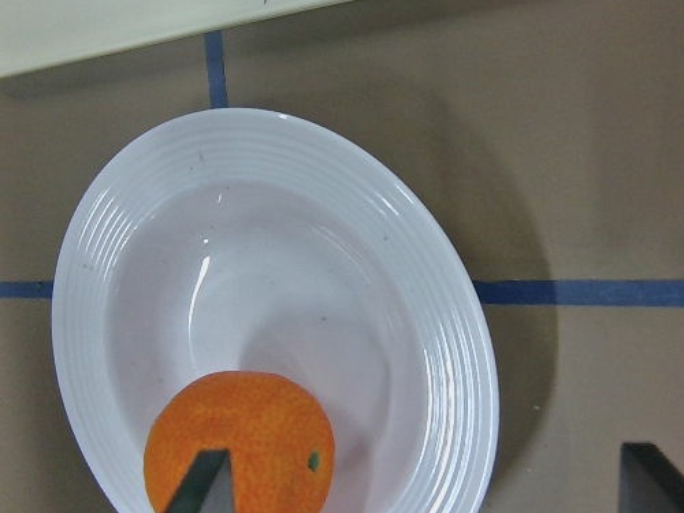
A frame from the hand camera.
In camera coordinates, pixel (601, 335) has a depth of 24 cm.
The distance of pixel (465, 324) from pixel (85, 28) is about 25 cm.
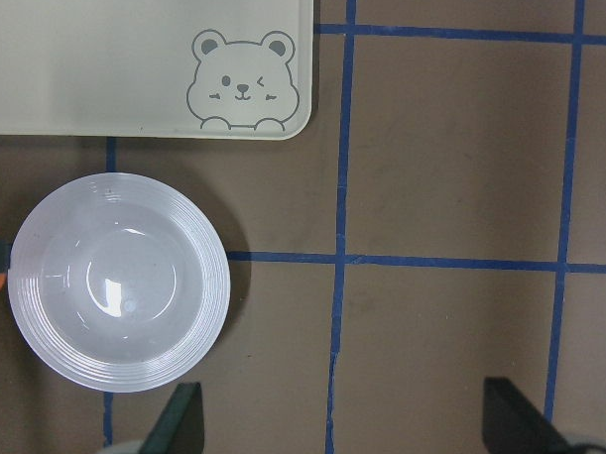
In camera coordinates, pixel (418, 271) has a depth of 49 cm.
The distance of pixel (283, 51) from pixel (449, 109) is about 18 cm.
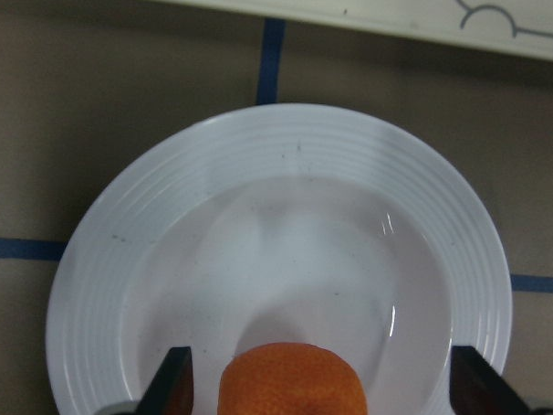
In camera coordinates, pixel (289, 59) has a depth of 25 cm.
The distance of pixel (285, 307) from pixel (401, 71) is about 16 cm.
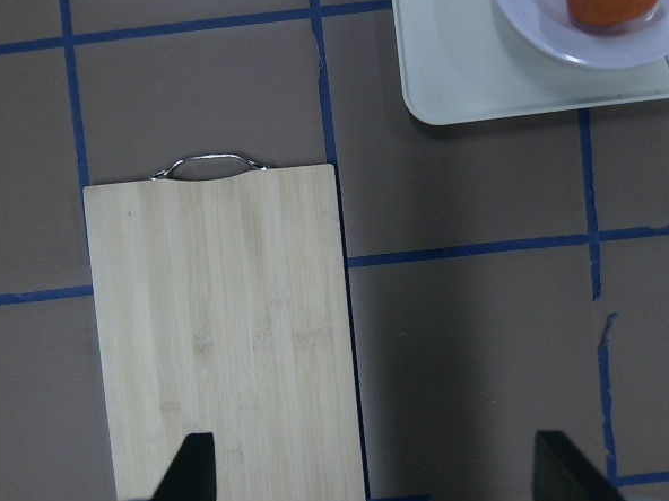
In camera coordinates, pixel (48, 105) has a depth of 51 cm.
The distance of pixel (32, 493) from pixel (48, 105) is about 39 cm.
